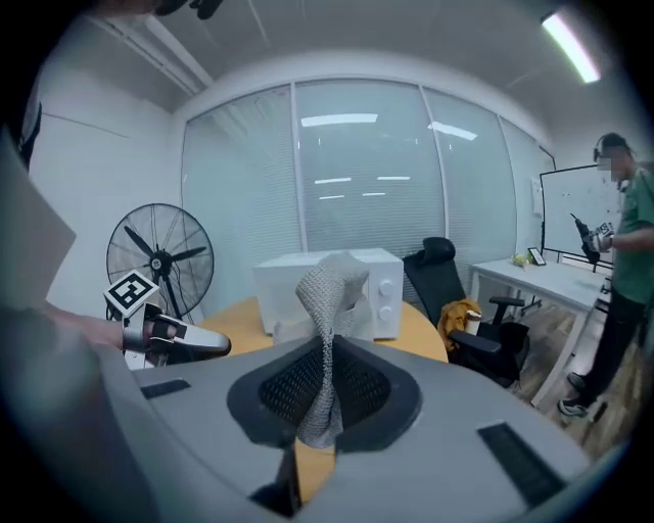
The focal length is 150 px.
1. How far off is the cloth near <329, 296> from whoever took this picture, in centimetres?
Roughly 10.9 cm.
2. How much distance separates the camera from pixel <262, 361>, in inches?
Roughly 2.6 in.
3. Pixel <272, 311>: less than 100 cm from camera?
Yep.
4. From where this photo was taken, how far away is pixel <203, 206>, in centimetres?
Roughly 102.0 cm.
